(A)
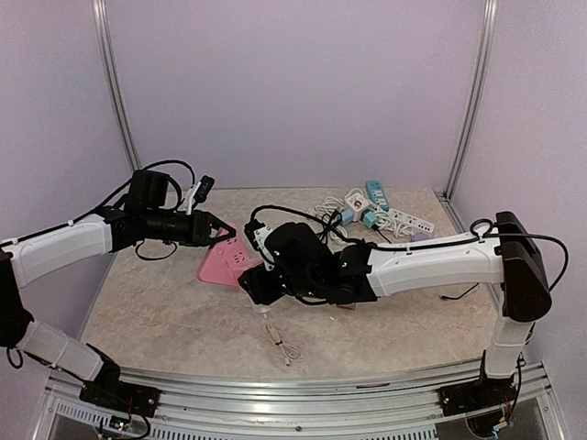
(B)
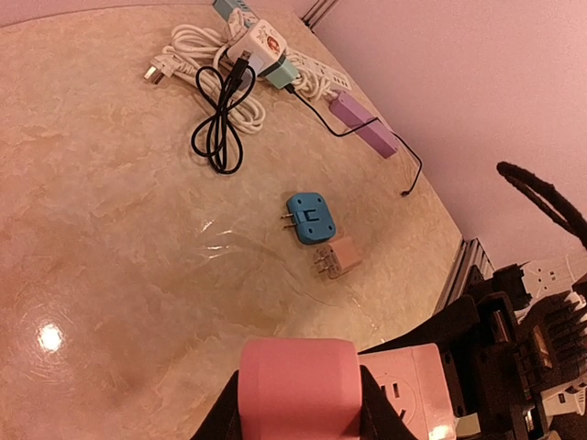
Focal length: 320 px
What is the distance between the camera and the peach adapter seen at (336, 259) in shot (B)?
388 millimeters.
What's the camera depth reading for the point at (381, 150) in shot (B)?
The camera is 612 millimeters from the point at (381, 150) in shot (B).
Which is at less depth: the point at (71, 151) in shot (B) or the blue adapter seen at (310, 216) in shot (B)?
The point at (71, 151) in shot (B).
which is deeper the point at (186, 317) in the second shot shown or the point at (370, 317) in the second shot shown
The point at (370, 317) in the second shot shown is the more distant one.
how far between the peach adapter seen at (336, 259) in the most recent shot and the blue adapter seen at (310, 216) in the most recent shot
61 millimeters
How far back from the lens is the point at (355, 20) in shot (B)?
Somewhere near 715 millimeters.
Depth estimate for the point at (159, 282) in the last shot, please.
About 276 millimeters.
